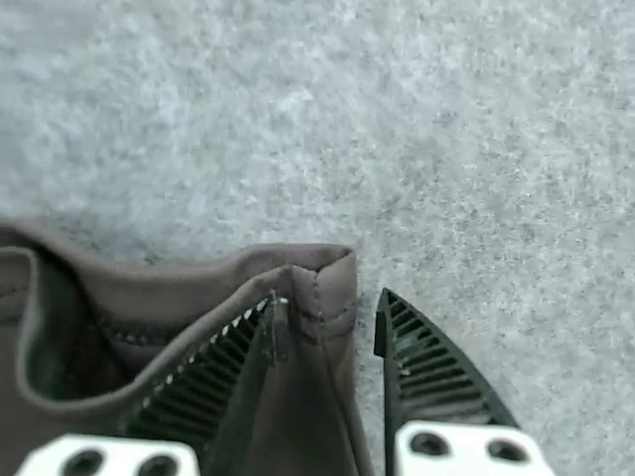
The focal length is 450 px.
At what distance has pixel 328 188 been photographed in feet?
0.394

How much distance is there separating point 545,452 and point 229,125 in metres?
0.155

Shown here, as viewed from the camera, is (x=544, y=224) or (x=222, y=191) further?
(x=544, y=224)

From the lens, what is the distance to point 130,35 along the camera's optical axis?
101 millimetres

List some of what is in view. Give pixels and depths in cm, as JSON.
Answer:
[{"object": "folded hem", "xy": [308, 288], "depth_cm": 11.8}]

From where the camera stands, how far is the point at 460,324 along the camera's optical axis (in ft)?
0.459

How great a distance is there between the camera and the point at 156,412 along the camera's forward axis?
0.084 m

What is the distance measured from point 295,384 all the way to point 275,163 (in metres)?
0.061

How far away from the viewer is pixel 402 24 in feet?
0.387

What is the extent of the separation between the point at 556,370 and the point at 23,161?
169 millimetres

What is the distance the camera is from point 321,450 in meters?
0.130

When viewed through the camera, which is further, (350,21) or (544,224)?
(544,224)

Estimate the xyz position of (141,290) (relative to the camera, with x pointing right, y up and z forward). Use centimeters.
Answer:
(-4.0, -1.3, 10.9)

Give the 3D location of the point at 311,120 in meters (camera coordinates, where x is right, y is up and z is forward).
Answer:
(0.001, 0.029, 0.116)

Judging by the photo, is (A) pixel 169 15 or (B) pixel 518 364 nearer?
(A) pixel 169 15

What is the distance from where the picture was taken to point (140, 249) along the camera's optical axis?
0.109m

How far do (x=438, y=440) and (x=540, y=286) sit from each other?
0.299 ft

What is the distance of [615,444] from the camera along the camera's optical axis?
0.171 meters
